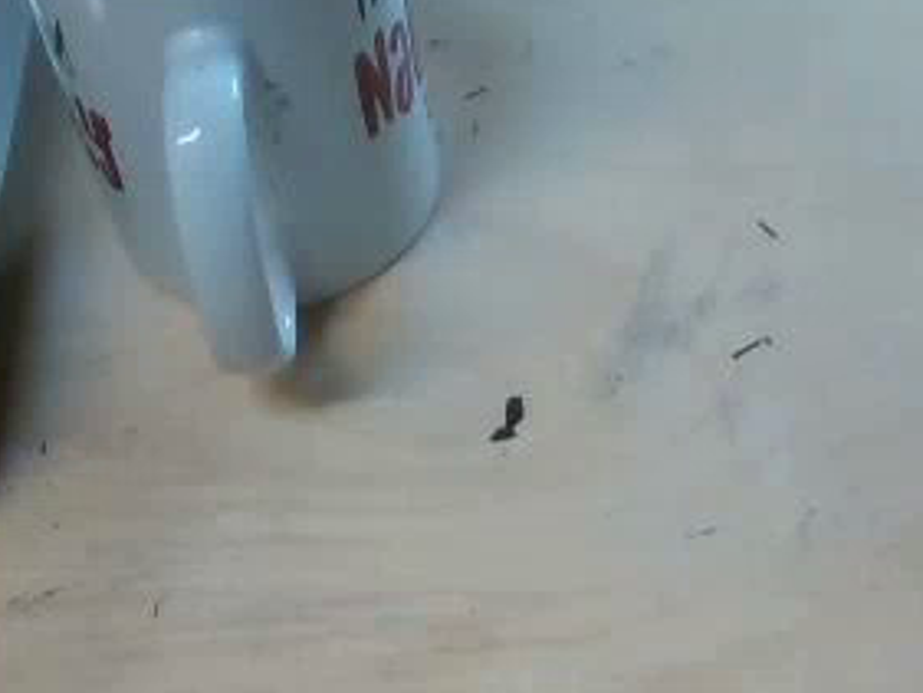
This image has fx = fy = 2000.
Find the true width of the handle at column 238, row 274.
0.018 m
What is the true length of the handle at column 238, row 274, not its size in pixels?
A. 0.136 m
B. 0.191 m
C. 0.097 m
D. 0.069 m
D
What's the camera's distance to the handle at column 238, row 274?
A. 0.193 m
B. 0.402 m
B
